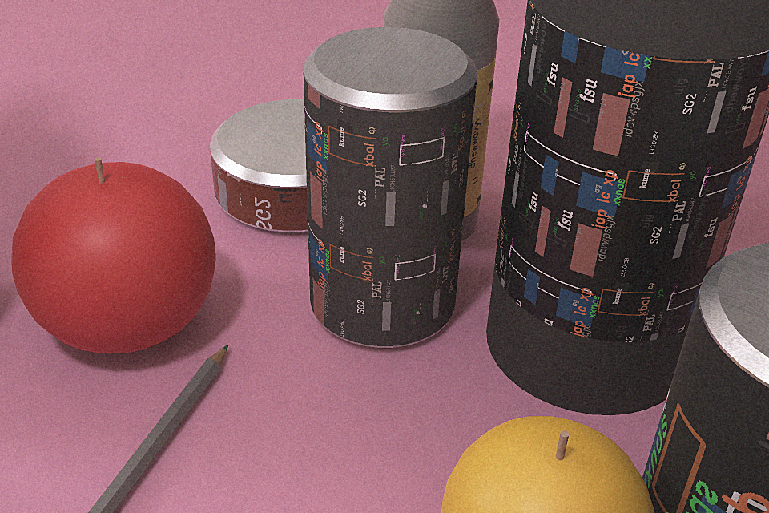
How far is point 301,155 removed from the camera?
0.456 meters

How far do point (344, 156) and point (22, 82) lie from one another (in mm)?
334

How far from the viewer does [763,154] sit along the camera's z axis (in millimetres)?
537

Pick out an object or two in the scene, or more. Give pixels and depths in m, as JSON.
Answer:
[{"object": "can", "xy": [386, 181], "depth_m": 0.341}]

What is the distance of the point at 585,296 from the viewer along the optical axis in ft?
1.103

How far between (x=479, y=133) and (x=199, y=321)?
15.4cm

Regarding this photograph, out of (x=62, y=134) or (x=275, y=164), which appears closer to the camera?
(x=275, y=164)

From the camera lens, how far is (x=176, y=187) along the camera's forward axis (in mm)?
375

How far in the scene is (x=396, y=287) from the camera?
372 mm

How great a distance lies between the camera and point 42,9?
0.677 m

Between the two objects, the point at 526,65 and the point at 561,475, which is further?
the point at 526,65

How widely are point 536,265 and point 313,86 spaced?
4.17 inches

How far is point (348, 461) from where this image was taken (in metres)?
0.347

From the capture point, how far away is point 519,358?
14.71 inches

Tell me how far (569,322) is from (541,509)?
9.9cm

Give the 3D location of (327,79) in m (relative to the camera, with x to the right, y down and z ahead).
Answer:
(-0.021, -0.064, 0.332)

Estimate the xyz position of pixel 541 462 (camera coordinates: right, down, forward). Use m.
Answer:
(0.047, 0.061, 0.271)

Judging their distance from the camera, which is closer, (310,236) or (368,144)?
(368,144)
